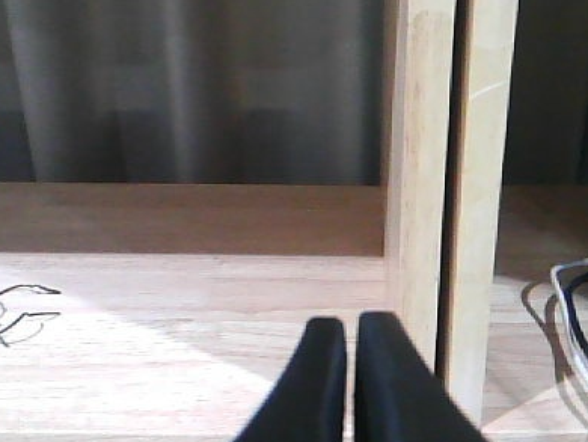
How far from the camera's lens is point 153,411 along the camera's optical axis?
1.250 ft

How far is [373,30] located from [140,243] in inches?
10.68

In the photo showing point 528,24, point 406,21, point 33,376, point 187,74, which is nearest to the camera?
point 406,21

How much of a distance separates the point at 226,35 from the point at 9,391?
36.7 centimetres

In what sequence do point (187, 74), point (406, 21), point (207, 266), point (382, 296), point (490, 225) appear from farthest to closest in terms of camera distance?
point (187, 74) → point (207, 266) → point (382, 296) → point (490, 225) → point (406, 21)

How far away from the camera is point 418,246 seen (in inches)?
12.36

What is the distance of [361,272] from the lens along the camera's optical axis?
0.490m

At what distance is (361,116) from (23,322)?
34.5 cm

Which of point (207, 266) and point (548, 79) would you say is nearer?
point (207, 266)

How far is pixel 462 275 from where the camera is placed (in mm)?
324

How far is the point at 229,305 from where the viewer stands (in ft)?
1.511

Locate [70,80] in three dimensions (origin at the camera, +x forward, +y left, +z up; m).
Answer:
(0.676, 0.198, 0.125)

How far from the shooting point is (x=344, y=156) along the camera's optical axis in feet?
2.262

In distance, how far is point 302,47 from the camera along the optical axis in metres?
0.656

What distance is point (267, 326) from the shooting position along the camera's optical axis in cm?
43.9

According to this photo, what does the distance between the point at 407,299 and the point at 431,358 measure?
0.034 meters

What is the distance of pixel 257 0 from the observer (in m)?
0.641

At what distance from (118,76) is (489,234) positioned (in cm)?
45.3

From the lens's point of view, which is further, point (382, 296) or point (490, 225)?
point (382, 296)

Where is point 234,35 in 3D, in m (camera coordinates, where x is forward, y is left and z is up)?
(0.655, 0.052, 0.163)

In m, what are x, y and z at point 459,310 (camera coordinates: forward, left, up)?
(0.331, -0.074, -0.040)

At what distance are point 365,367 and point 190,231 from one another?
46.2 cm

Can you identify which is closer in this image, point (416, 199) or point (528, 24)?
point (416, 199)
